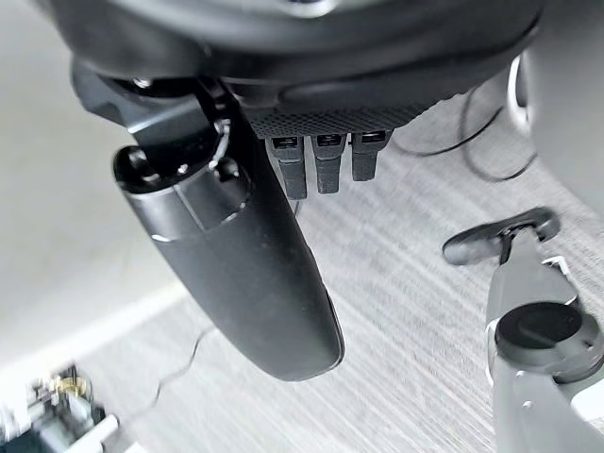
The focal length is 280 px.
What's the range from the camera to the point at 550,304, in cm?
Somewhere near 32.0 cm.

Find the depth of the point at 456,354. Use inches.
25.8 in, roughly.

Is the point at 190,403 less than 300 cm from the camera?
yes

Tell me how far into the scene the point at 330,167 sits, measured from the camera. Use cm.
Close to 15.0 cm.

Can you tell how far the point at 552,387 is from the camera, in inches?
The depth is 10.2 in.

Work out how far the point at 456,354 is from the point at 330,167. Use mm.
Looks like 685 mm.

